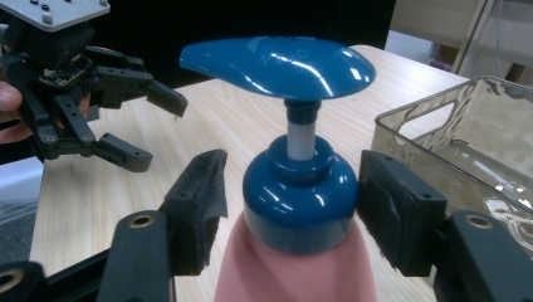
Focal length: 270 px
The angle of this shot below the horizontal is 38°.
